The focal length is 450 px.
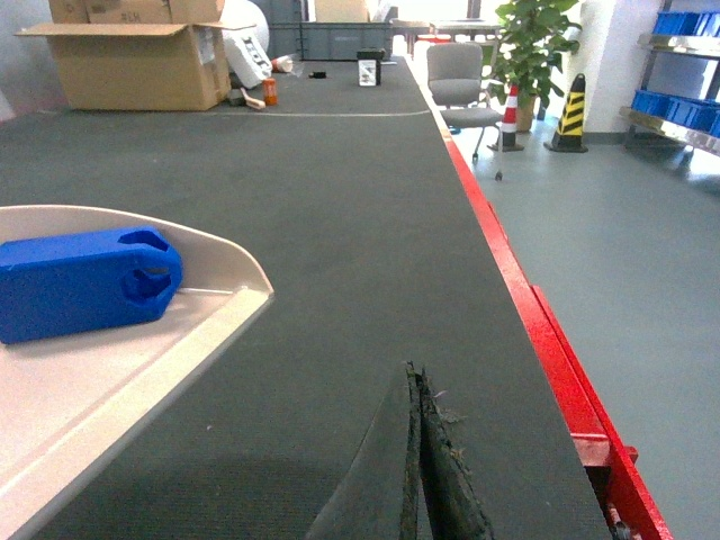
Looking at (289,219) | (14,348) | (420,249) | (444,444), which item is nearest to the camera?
(444,444)

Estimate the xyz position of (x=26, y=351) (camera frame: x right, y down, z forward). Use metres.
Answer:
(-0.182, 0.039, 0.238)

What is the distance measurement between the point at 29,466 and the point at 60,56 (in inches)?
66.55

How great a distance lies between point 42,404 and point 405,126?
3.922 ft

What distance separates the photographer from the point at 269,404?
0.378 m

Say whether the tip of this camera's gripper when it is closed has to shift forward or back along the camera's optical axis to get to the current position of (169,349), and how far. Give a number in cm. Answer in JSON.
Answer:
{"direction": "forward", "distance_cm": 14.0}

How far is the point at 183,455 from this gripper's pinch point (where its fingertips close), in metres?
0.201

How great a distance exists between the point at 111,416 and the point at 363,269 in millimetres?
396

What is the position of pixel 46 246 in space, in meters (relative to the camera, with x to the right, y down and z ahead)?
(-0.175, -0.017, 0.243)

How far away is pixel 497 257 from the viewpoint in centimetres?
61.3

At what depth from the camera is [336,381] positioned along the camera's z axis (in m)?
0.400

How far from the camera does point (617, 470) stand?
1.056ft

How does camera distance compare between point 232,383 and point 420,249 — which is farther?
point 420,249

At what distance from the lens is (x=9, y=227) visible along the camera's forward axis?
0.860 ft

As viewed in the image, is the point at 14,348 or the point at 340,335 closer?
the point at 14,348

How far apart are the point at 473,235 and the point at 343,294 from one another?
0.807ft

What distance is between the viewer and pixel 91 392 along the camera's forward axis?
0.220 meters

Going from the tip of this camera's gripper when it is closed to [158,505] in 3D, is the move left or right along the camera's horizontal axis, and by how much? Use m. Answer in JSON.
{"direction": "left", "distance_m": 0.122}

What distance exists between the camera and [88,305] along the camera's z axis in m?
0.244

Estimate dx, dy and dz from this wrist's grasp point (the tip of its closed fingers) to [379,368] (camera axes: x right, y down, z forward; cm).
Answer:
(0.1, 6.0, 31.4)

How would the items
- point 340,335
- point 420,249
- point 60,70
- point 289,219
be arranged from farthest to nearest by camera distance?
point 60,70 > point 289,219 > point 420,249 > point 340,335

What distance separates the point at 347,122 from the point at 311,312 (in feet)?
3.211

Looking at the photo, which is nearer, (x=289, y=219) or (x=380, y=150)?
(x=289, y=219)

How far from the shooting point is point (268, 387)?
0.395 meters

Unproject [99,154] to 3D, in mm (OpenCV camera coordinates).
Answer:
(-632, -291, 1053)

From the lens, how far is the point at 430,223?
708 millimetres

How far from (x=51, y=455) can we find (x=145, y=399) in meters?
0.041
